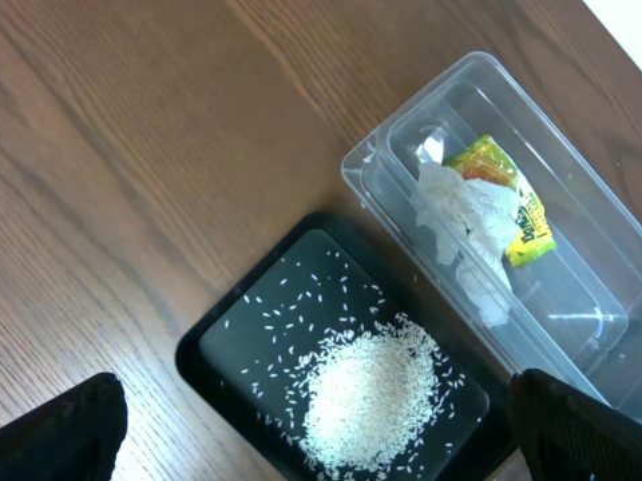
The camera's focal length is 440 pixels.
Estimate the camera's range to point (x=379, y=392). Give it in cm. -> About 40 centimeters from the camera.
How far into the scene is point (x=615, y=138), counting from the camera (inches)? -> Close to 20 inches.
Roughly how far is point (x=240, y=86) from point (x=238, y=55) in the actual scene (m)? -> 0.03 meters
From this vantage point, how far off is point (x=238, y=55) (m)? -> 0.43 meters, roughly.
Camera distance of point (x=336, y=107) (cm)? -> Close to 44 centimeters.
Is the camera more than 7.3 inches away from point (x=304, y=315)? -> Yep
